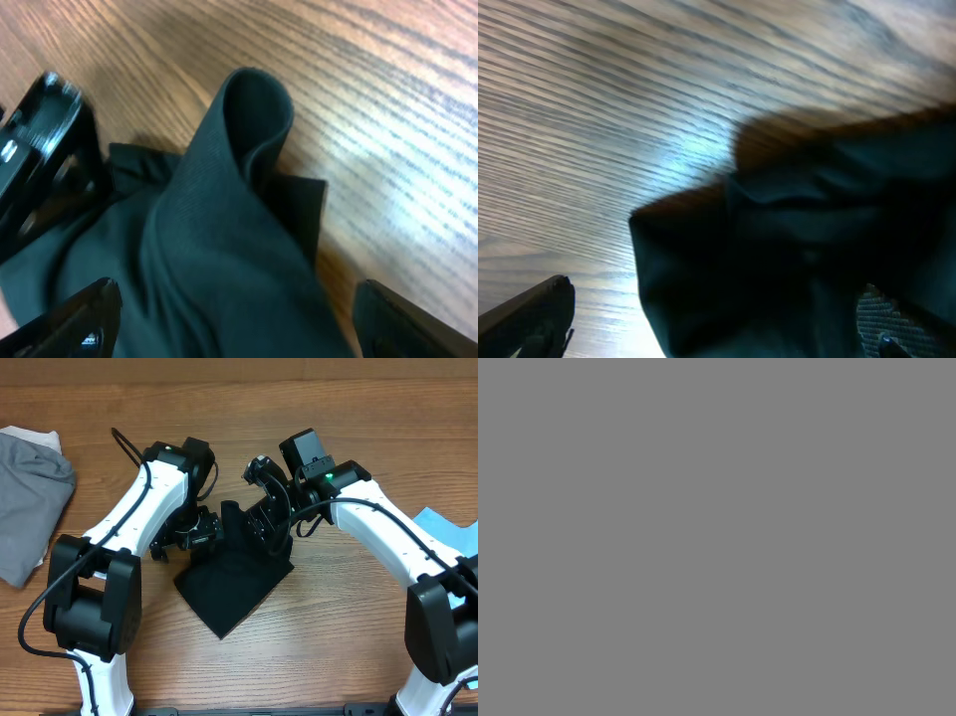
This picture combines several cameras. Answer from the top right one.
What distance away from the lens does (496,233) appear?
6.86 inches

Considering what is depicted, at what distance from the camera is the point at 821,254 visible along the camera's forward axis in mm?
139

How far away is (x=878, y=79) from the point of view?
109 mm

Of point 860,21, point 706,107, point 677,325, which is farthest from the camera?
point 677,325

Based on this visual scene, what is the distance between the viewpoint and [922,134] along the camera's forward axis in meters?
0.115

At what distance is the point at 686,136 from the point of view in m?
0.129

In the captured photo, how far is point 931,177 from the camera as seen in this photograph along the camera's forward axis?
0.122 meters

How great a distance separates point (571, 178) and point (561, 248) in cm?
5.4

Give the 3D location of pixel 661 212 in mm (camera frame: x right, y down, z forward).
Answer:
(-26, 16, 154)

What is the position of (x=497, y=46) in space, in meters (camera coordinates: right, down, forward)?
(-0.078, -0.047, 0.114)

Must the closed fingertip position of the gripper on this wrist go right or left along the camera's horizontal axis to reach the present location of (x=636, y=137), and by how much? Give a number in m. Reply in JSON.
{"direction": "left", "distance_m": 0.032}

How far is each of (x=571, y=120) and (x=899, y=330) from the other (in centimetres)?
12.9

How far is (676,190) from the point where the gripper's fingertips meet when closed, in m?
0.061

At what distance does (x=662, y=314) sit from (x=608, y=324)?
93 millimetres

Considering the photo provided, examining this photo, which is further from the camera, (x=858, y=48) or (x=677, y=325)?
(x=677, y=325)

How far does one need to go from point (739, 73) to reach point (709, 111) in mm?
18

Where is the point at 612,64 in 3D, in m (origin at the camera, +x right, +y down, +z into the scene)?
(-0.037, -0.041, 0.114)

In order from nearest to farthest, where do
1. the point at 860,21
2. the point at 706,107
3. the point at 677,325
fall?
the point at 860,21 < the point at 706,107 < the point at 677,325

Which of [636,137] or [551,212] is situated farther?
[551,212]

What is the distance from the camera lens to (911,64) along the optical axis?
0.347 feet

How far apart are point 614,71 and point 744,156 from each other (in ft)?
0.193

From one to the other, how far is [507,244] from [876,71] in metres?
0.199

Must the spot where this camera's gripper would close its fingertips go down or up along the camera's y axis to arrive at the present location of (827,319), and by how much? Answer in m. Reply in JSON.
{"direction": "down", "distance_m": 0.027}

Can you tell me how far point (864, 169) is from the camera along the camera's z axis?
0.122m

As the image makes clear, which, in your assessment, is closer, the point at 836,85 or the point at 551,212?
the point at 836,85

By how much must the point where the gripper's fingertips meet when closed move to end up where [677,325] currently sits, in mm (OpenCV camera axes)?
(-17, 34, 54)

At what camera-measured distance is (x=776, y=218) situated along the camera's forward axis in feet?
0.446
